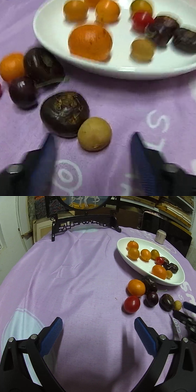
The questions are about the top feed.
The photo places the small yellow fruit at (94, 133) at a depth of 117 mm.
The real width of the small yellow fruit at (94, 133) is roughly 26 mm.
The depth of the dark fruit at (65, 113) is 128 mm.
